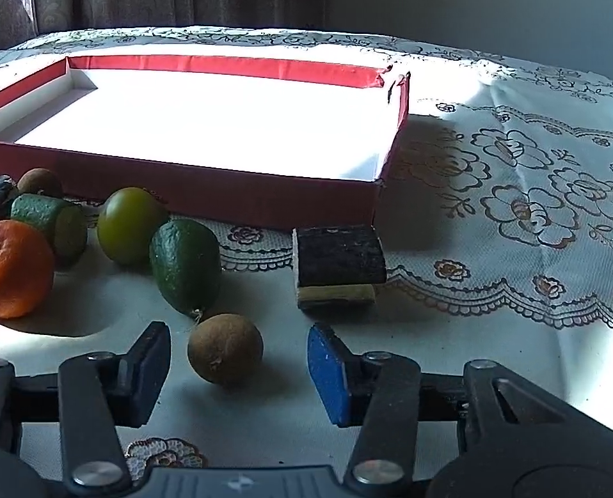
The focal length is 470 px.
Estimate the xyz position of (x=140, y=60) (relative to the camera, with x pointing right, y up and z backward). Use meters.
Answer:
(-0.147, 0.171, -0.392)

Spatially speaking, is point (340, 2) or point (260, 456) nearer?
point (260, 456)

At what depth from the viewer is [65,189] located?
253 millimetres

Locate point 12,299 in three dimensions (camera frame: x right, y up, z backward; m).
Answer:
(-0.118, -0.022, -0.168)

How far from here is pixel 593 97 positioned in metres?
0.478

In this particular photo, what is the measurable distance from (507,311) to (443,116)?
8.92 inches

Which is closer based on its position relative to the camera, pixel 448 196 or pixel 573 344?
pixel 573 344

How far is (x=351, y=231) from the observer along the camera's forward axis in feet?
0.631

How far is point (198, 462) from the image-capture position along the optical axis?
0.143 m

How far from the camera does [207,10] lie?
3.057 feet

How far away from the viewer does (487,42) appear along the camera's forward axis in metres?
1.097

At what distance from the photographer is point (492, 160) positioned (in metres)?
0.318

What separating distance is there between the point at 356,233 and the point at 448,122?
0.229m

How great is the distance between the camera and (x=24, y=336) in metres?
0.174

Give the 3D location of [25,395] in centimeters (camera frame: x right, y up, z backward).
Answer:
(-5.4, -3.0, -8.0)

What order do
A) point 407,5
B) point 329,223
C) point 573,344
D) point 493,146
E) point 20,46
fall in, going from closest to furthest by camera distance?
point 573,344 → point 329,223 → point 493,146 → point 20,46 → point 407,5

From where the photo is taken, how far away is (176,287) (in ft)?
0.603

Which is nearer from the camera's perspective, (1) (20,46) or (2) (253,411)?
(2) (253,411)

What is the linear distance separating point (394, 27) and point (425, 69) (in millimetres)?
807

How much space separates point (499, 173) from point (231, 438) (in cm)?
24.5

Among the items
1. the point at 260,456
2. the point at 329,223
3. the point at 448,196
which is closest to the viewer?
the point at 260,456

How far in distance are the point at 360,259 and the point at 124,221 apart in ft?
0.341

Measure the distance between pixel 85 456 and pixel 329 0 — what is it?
1380mm
